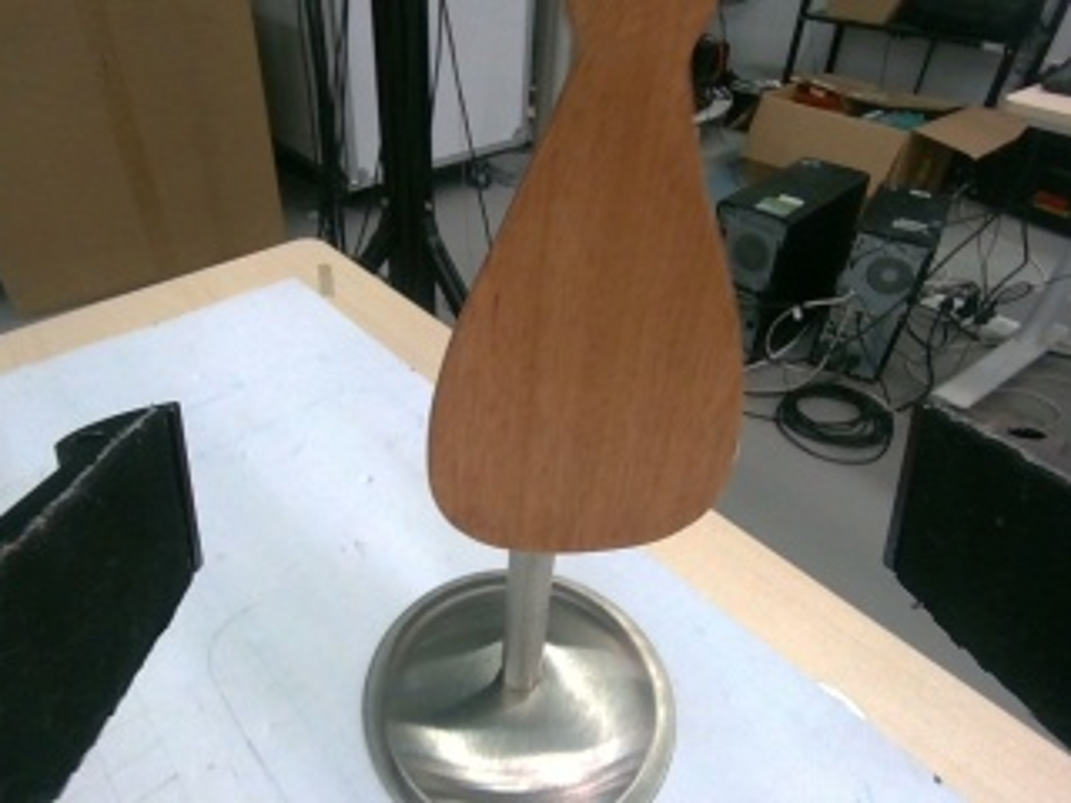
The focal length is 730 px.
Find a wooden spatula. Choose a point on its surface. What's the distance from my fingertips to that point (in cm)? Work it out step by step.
Where the fingertips would meet: at (519, 443), depth ≈ 11.2 cm
Wooden spatula: at (587, 409), depth ≈ 17.0 cm
Ahead = object depth − fingertip depth = 17.0 − 11.2 = 5.8 cm
Right of the fingertips ≈ 2.1 cm
Down from the fingertips ≈ -0.4 cm
Distance = √(ahead² + right² + down²) = √(5.8² + 2.1² + (-0.4)²) = 6.2 cm
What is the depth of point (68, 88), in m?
1.626
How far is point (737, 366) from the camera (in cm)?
16.3
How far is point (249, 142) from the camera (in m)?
1.926
